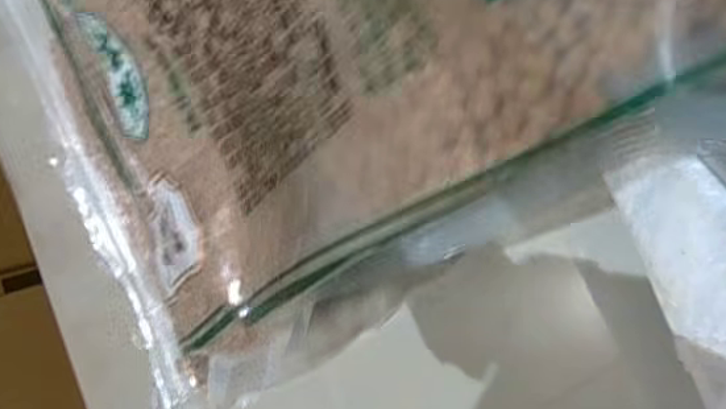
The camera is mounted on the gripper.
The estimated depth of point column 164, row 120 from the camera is 183 mm.
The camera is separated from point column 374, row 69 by 126 mm.
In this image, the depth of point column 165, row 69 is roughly 172 mm.
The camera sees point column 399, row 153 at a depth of 129 mm.
